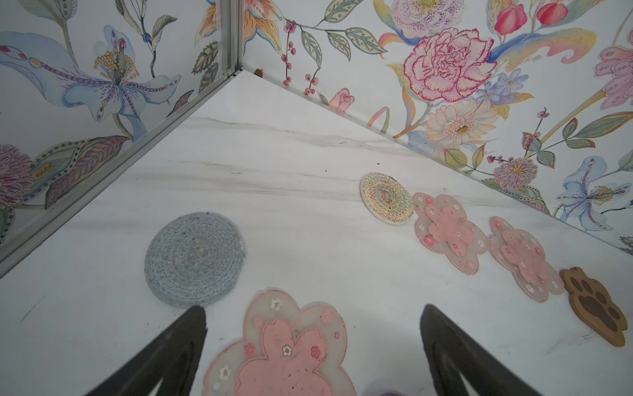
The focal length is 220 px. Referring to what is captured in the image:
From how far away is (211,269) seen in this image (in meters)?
0.26

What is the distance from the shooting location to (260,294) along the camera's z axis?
0.863 feet

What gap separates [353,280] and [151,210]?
0.28 metres

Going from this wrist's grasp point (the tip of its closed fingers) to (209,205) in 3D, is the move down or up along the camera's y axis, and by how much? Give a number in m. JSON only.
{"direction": "up", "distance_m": 0.035}

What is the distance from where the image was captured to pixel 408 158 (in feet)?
1.64

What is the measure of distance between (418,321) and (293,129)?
0.36 m

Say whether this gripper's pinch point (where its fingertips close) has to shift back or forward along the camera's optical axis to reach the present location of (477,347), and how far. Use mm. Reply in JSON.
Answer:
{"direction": "back", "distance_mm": 24}

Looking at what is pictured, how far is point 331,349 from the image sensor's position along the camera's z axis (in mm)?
253

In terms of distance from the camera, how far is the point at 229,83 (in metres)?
0.46

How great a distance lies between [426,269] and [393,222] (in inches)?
3.27

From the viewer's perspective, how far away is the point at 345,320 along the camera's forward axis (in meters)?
0.28

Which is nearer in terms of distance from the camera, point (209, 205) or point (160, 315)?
point (160, 315)

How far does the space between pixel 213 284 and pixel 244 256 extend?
4.4 centimetres

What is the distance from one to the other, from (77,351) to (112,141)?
0.27 metres

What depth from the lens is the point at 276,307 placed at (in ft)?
0.85

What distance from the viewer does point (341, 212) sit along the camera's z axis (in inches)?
14.34

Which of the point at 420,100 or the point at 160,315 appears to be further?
the point at 420,100

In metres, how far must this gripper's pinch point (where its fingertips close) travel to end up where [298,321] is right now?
0.19

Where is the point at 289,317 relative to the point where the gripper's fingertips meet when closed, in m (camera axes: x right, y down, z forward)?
(-0.026, 0.085, 0.165)

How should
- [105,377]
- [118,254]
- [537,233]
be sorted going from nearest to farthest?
[105,377] → [118,254] → [537,233]

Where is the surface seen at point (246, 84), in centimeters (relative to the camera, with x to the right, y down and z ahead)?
(-14.3, -21.7, 48.0)

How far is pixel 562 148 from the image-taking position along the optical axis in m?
0.48

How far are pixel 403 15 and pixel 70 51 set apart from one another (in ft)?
1.63

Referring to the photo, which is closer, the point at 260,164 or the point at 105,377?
the point at 105,377

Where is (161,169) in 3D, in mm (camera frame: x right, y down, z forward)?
(-215, -31, 315)

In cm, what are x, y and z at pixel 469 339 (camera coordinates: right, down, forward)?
(5.2, 4.5, 7.3)

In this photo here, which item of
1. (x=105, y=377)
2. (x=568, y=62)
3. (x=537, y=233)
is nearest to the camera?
(x=105, y=377)
